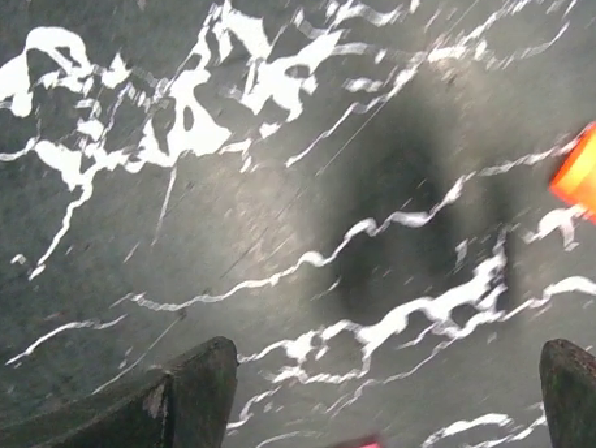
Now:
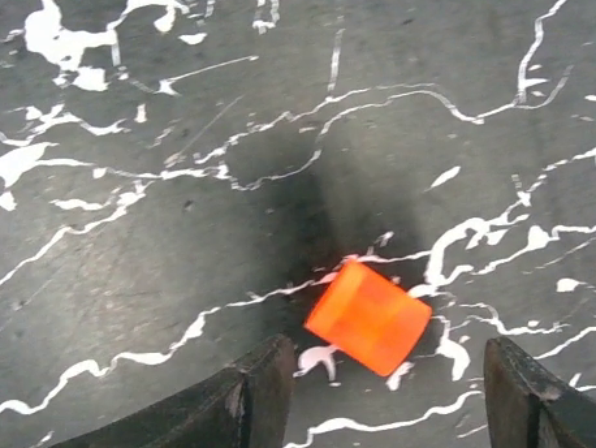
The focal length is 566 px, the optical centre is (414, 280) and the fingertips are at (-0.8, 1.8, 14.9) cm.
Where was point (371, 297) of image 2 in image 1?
out of view
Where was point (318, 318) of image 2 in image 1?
[561, 182]
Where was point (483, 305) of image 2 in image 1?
out of view
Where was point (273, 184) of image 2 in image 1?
[526, 57]
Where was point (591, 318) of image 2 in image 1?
out of view
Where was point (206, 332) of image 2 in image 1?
[462, 196]
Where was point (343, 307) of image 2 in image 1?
[585, 172]
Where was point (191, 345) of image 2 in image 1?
[449, 209]
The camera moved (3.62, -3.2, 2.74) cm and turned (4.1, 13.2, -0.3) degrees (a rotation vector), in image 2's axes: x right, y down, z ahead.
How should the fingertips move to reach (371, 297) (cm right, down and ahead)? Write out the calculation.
Match in image 1: out of view, so can't triangulate
Depth by eye: about 17.4 cm
Right of the camera = (x - centre x) * depth / focal length = (371 - 414) * 17.4 / 566 = -1.3 cm
Down from the camera = (y - centre y) * depth / focal length = (297 - 280) * 17.4 / 566 = 0.5 cm
From the fingertips = (right, down, depth) - fingertips = (-1.3, 0.5, 17.4) - (-0.8, 1.8, 14.9) = (-0.5, -1.3, 2.5) cm
Between the fingers? no
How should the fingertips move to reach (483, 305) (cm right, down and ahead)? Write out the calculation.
Match in image 1: out of view, so can't triangulate
Depth by eye: about 19.7 cm
Right of the camera = (x - centre x) * depth / focal length = (483 - 414) * 19.7 / 566 = 2.4 cm
Down from the camera = (y - centre y) * depth / focal length = (305 - 280) * 19.7 / 566 = 0.9 cm
From the fingertips = (right, down, depth) - fingertips = (2.4, 0.9, 19.7) - (-0.8, 1.8, 14.9) = (3.2, -0.9, 4.8) cm
Between the fingers? no
